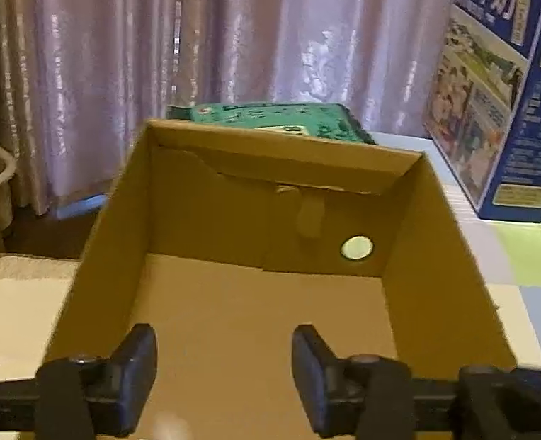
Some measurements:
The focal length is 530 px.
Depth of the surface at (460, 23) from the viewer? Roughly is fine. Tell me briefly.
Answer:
Roughly 57 centimetres from the viewpoint.
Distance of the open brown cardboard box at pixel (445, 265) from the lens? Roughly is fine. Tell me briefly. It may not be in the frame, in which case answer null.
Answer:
Depth: 31 centimetres.
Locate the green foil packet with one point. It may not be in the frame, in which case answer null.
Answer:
(280, 115)
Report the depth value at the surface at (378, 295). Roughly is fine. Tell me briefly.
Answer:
Maybe 42 centimetres.
